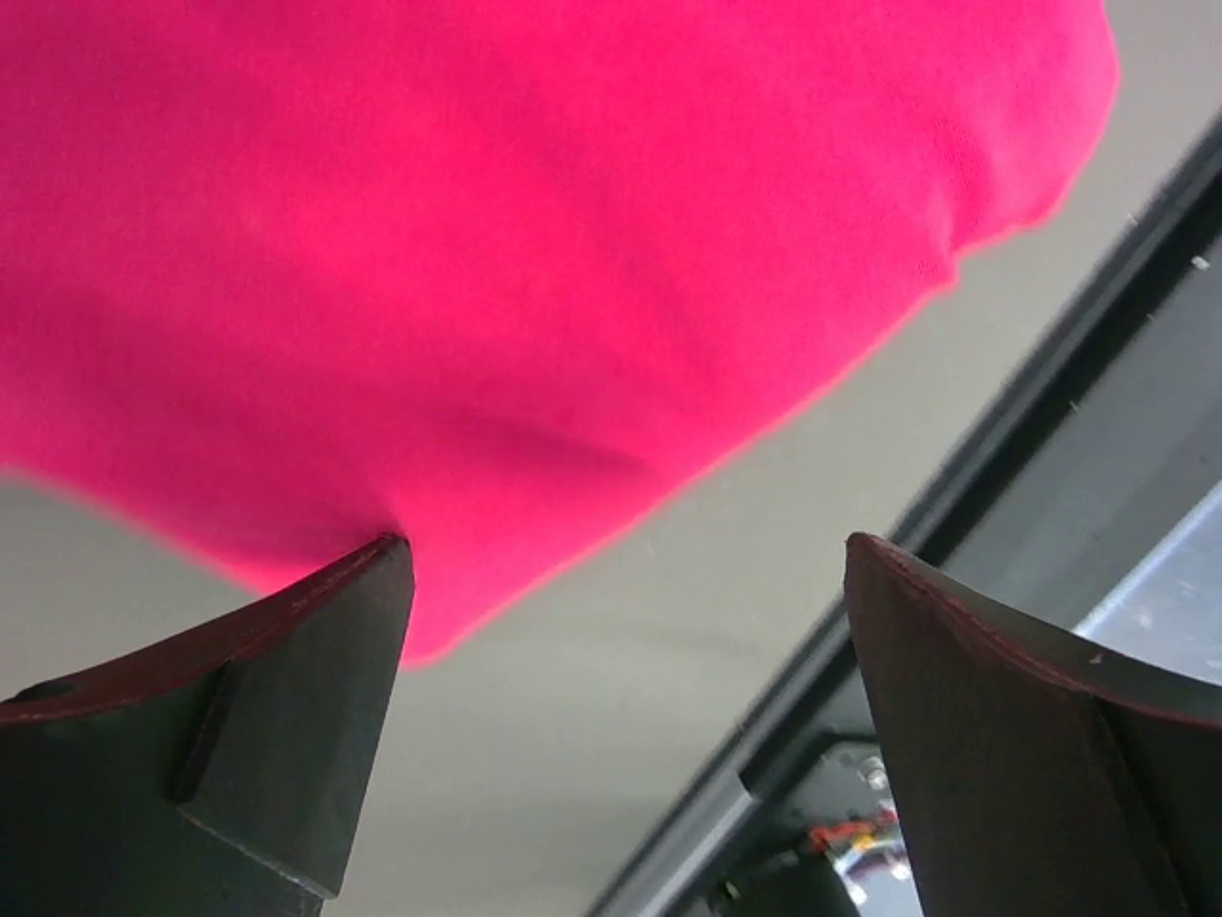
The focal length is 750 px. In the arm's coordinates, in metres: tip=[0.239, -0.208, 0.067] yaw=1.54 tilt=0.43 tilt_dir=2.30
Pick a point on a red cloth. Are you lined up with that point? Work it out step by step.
Red cloth: at (455, 276)
Going straight down, the gripper lands at: (575, 456)
Error right in the image ≈ -0.022 m
Error up in the image ≈ 0.048 m
Image right, in the arm's axes = (cos(yaw), sin(yaw)) = (cos(1.54), sin(1.54)) = (0.031, 1.000)
Image up, in the arm's axes = (-sin(yaw), cos(yaw)) = (-1.000, 0.031)
Move = error right · image right + error up · image up = -0.022 · (0.031, 1.000) + 0.048 · (-1.000, 0.031) = (-0.049, -0.021) m
Goal = tip + move = (0.239, -0.208) + (-0.049, -0.021) = (0.190, -0.229) m
Distance to move = √((-0.049)² + (-0.021)²) = 0.053 m
Lined up (within 0.02 m)? 0.053 ≥ 0.02, so no
